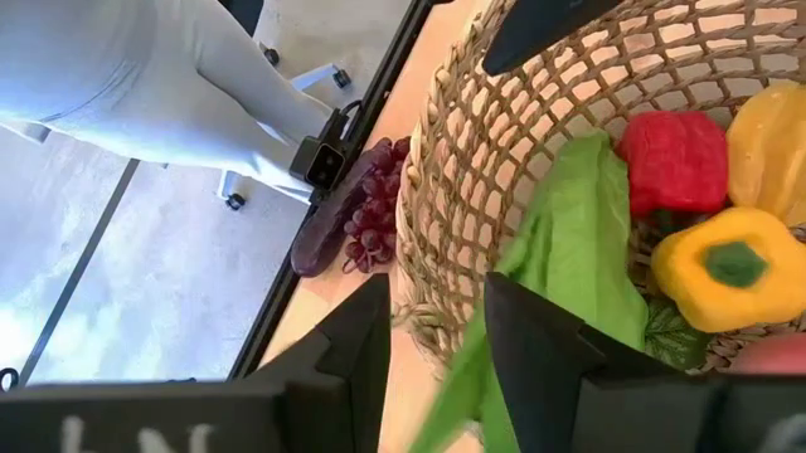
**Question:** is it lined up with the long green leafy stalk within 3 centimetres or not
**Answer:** No.

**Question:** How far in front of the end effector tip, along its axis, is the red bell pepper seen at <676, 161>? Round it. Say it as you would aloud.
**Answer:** Seventeen centimetres.

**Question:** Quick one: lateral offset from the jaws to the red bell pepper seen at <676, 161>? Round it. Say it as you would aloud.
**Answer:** Right by seventeen centimetres.

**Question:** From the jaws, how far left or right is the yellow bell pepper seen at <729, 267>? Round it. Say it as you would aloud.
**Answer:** Right by eighteen centimetres.

